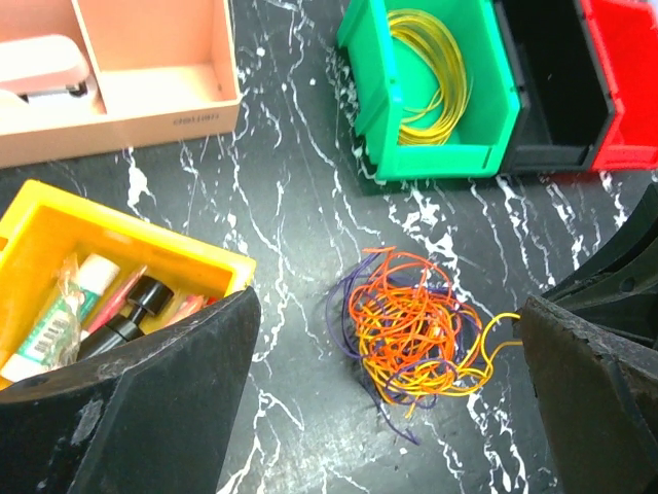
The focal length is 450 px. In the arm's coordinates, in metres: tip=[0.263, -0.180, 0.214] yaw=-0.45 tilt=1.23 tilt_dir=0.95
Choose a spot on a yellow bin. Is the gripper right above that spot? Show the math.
Yellow bin: at (53, 225)
Going straight down, the gripper lands at: (276, 353)
Offset right in the image: about -0.134 m
Offset up in the image: about 0.057 m
Image right, in the arm's axes = (cos(yaw), sin(yaw)) = (cos(-0.45), sin(-0.45)) = (0.900, -0.435)
Image up, in the arm's axes = (-sin(yaw), cos(yaw)) = (0.435, 0.900)
Move = offset right * image right + offset up * image up = -0.134 * (0.900, -0.435) + 0.057 * (0.435, 0.900) = (-0.096, 0.110) m
Target = tip + move = (0.263, -0.180) + (-0.096, 0.110) = (0.167, -0.070) m
Distance to move = sqrt((-0.096)^2 + 0.110^2) = 0.146 m
Lined up (within 0.02 m)? 0.146 >= 0.02, so no
